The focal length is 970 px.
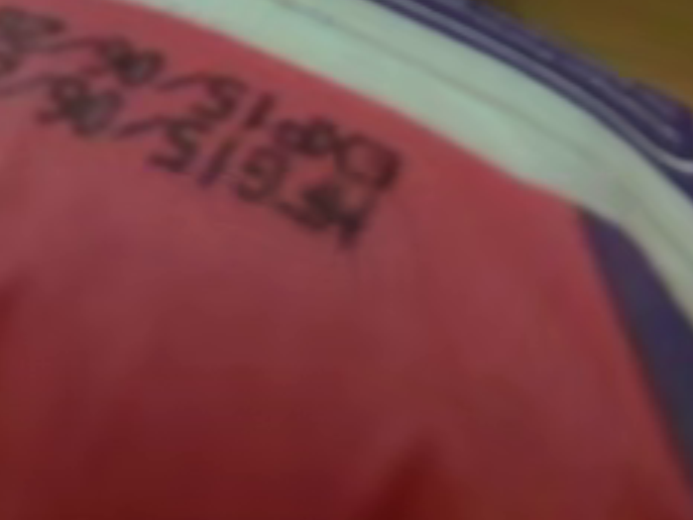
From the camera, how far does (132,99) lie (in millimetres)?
68

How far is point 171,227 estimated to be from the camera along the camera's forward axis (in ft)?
0.207

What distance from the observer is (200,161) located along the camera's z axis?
0.216ft

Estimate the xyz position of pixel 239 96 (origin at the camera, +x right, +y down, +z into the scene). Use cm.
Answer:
(-0.8, -1.2, 6.9)

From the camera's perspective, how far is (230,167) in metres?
0.066

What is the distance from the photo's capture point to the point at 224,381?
0.195ft

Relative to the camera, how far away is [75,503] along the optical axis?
0.187ft

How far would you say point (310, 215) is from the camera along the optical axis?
0.214 feet

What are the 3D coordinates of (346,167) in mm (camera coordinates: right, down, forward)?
(0, -6, 67)

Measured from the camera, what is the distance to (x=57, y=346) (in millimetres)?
60

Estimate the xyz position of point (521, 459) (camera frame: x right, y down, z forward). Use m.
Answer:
(0.010, 0.012, 0.061)

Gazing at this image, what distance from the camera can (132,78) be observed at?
2.72 inches

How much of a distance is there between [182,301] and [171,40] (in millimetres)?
22
